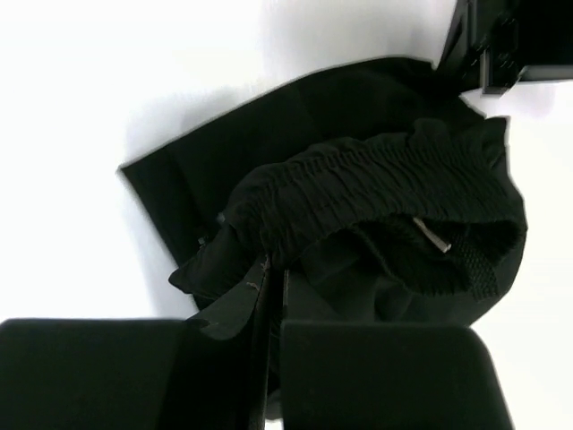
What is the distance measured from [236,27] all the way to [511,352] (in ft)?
1.352

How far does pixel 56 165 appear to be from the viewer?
19.5cm

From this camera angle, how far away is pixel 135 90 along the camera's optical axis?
0.196m

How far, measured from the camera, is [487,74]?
158mm

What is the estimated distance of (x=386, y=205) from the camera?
13.3 cm

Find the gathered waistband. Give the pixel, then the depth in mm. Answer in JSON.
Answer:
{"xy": [385, 179], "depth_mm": 137}

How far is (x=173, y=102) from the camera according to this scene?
0.204m

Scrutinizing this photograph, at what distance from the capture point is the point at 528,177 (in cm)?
30.8

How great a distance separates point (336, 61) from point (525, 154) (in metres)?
0.193

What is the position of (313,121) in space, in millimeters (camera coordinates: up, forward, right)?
(54, 209, 11)

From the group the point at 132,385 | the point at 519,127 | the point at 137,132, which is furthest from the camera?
the point at 519,127

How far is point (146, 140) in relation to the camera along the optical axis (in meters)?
0.205

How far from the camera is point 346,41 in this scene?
0.224 metres

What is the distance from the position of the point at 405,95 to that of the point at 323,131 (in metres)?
0.059

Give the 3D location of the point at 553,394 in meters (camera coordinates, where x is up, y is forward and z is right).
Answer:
(-0.224, 0.428, 0.319)

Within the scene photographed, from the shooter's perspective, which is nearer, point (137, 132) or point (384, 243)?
point (384, 243)

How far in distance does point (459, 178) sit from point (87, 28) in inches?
7.83

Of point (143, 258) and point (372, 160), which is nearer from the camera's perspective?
point (372, 160)
